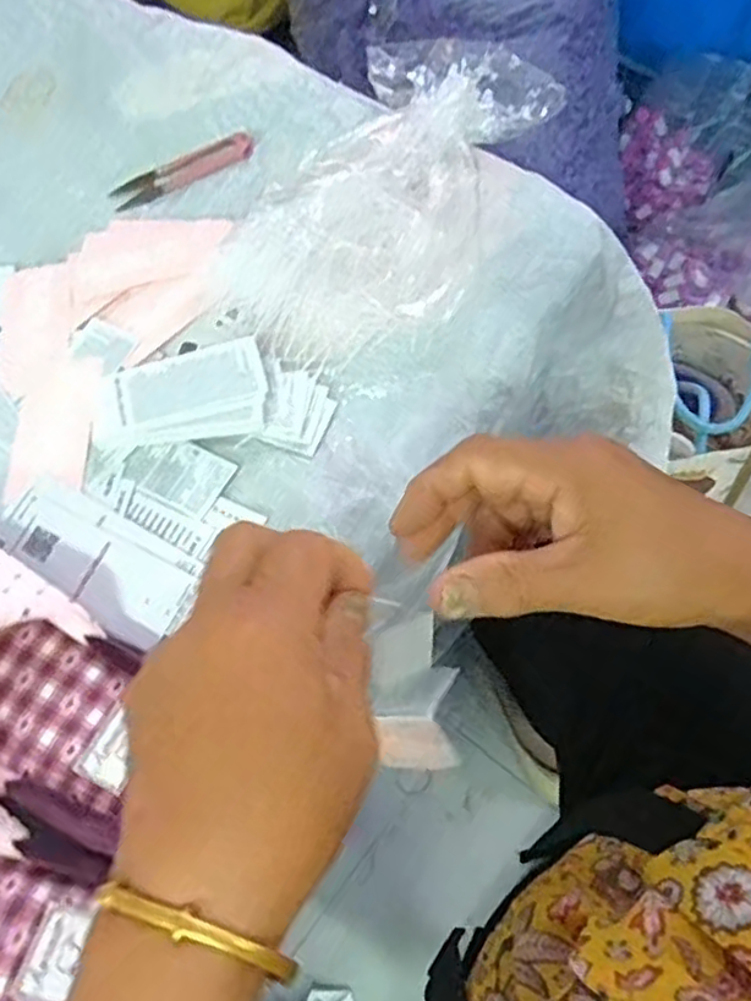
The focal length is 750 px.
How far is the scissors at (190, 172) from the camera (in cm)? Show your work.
Edge pixels: (112, 198), (252, 137)
Physical span across the view ~ 10.7 cm
Apparent span = sqrt((252 - 112)**2 + (198 - 137)**2) = 153 px
Distance = focal length * physical span / apparent span = 750 * 10.7 / 153 = 52.5 cm
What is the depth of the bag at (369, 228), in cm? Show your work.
Edge pixels: (498, 49), (288, 364)
Physical span across the view ~ 24.3 cm
Apparent span = sqrt((498 - 288)**2 + (364 - 49)**2) = 379 px
Distance = focal length * physical span / apparent span = 750 * 24.3 / 379 = 48.1 cm
